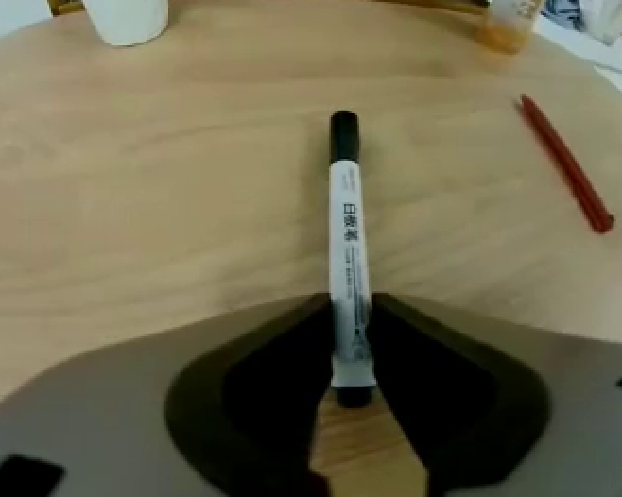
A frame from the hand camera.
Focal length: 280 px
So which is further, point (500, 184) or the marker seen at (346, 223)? point (500, 184)
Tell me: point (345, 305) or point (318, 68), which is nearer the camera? point (345, 305)
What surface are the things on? A light wooden tabletop
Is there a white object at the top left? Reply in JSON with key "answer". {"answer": "yes"}
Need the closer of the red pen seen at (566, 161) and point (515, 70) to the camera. the red pen seen at (566, 161)
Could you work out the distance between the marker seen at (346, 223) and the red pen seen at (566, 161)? about 198mm
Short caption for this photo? Gripper at a whiteboard marker
